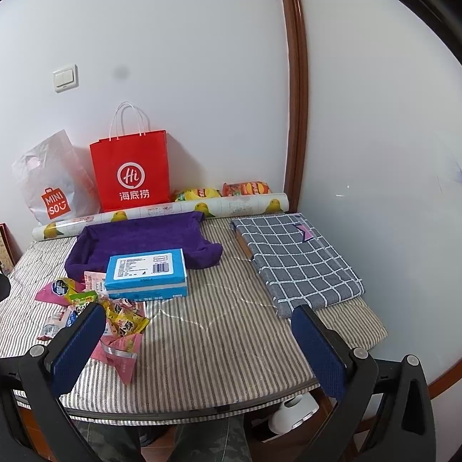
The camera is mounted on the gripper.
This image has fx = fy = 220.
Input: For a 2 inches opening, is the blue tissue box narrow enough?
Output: no
